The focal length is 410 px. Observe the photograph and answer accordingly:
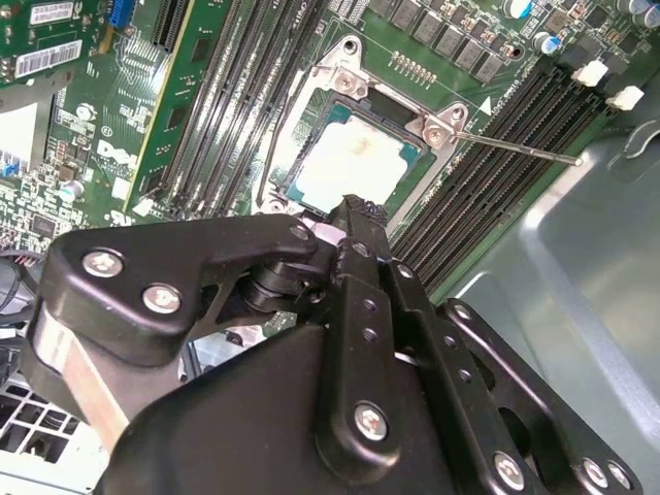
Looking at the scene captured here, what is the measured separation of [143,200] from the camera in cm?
19.2

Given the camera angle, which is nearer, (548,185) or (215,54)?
(215,54)

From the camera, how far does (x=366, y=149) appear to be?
0.615 ft

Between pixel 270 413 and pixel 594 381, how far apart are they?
135 millimetres

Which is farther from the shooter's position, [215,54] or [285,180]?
[285,180]

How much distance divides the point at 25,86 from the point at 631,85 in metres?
0.226

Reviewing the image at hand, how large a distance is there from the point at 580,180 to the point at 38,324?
0.215 meters

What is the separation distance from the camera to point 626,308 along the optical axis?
14.7 centimetres

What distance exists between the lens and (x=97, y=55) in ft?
0.571

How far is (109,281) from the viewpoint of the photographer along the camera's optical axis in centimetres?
6.6

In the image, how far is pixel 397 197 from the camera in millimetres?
207

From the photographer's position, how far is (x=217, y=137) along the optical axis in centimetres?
19.1

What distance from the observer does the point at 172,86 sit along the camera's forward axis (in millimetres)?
152

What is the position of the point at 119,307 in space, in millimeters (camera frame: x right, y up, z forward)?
(-32, -10, 63)

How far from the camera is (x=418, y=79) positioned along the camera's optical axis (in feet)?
0.579

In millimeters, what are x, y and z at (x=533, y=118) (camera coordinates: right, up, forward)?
(92, 57, 181)

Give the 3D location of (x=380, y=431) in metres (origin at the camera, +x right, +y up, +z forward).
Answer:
(0.008, -0.028, 0.061)

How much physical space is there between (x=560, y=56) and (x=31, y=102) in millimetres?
198

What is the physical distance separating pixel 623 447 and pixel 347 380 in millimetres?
116

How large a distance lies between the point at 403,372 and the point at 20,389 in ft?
0.861

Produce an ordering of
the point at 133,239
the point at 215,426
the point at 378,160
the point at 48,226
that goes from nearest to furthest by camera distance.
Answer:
the point at 215,426 → the point at 133,239 → the point at 378,160 → the point at 48,226

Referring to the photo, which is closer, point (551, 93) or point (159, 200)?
point (551, 93)

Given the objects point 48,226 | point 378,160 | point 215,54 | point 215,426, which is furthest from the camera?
point 48,226
